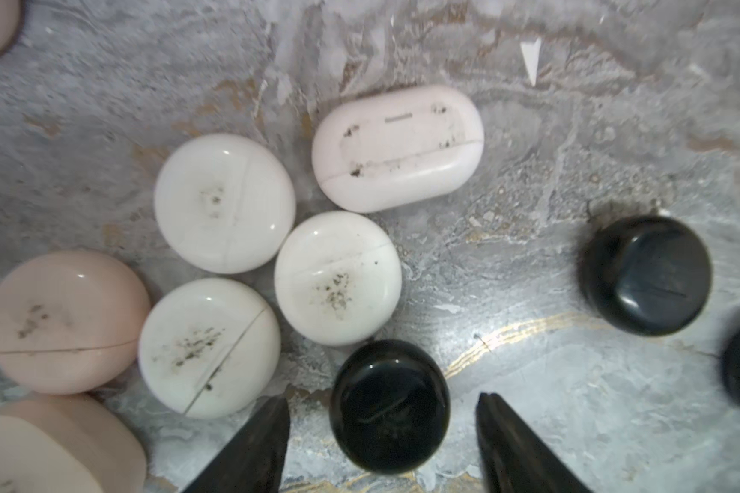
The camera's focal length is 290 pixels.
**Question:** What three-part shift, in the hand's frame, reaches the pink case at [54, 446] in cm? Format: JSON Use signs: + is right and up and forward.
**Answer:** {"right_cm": -11.1, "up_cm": -1.3, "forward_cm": -0.5}

